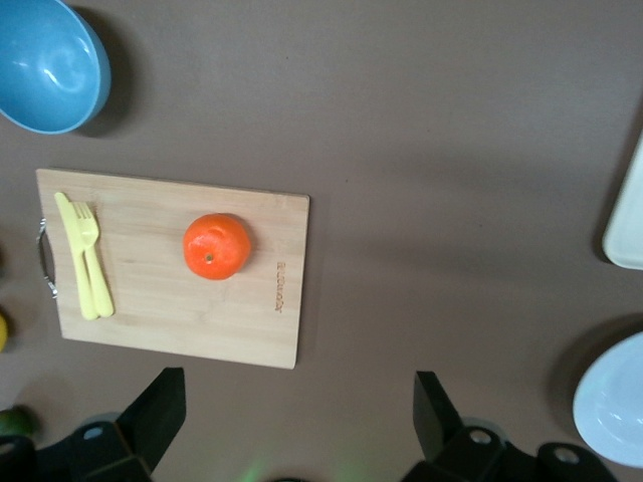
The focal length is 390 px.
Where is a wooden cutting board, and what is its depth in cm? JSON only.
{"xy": [237, 318], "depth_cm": 51.1}
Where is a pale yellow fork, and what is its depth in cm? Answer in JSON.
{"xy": [87, 225], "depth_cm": 47.4}
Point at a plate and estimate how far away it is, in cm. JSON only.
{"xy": [608, 399], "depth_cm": 50.8}
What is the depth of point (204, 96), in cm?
43.4
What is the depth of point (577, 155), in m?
0.43
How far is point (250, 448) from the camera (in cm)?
60.1
